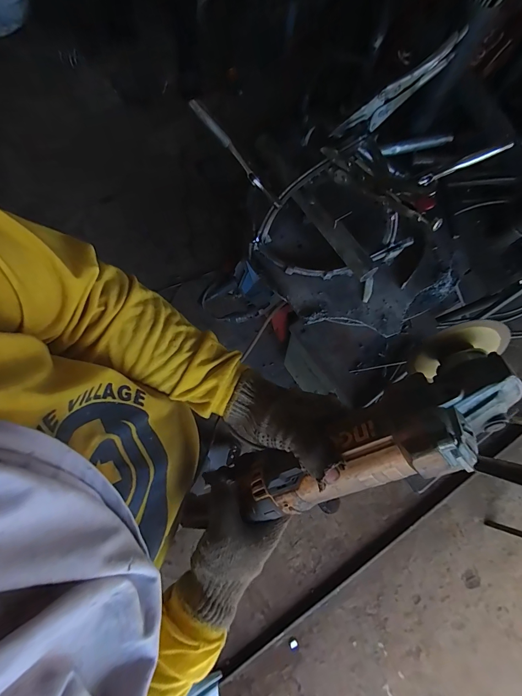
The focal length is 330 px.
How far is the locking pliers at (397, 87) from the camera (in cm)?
45.2
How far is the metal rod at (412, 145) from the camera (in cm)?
59.9
